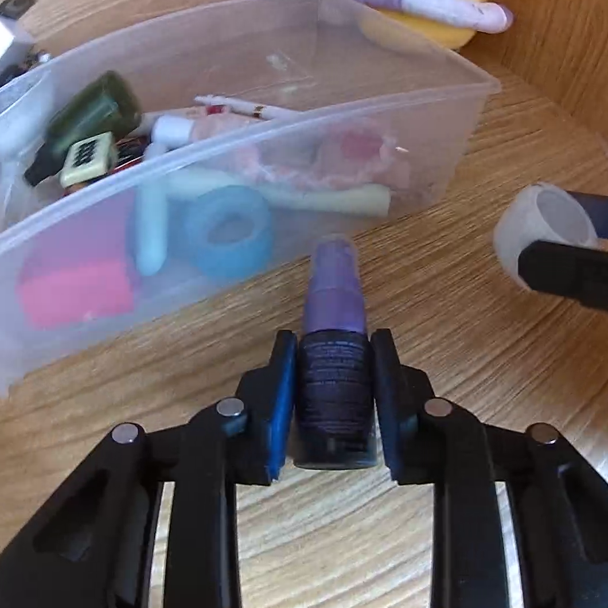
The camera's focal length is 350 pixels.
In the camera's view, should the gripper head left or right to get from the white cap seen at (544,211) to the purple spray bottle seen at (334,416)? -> left
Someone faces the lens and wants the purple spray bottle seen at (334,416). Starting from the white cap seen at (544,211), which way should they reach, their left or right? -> right
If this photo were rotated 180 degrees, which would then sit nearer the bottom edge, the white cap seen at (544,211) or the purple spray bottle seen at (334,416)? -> the white cap
